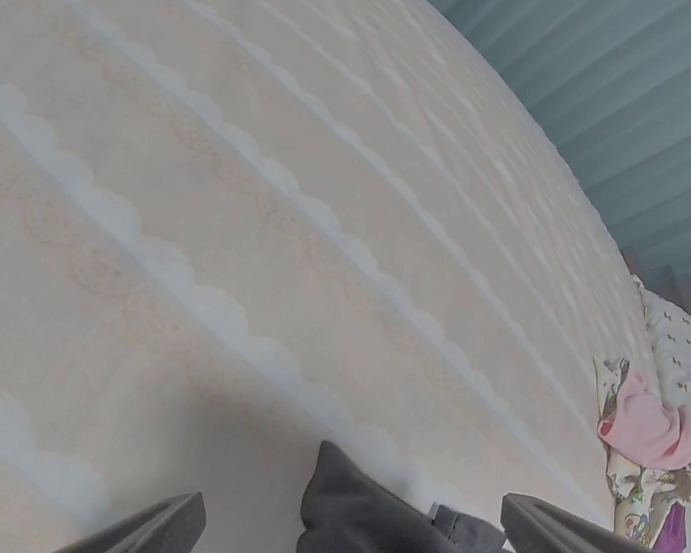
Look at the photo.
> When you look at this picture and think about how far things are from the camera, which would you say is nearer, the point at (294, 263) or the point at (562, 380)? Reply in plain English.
The closer one is the point at (294, 263).
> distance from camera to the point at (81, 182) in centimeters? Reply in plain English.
The depth is 10.9 centimeters.
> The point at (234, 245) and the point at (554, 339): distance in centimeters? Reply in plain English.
Approximately 30.7 centimeters.
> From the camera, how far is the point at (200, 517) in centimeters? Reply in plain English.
Looks like 7.6 centimeters.
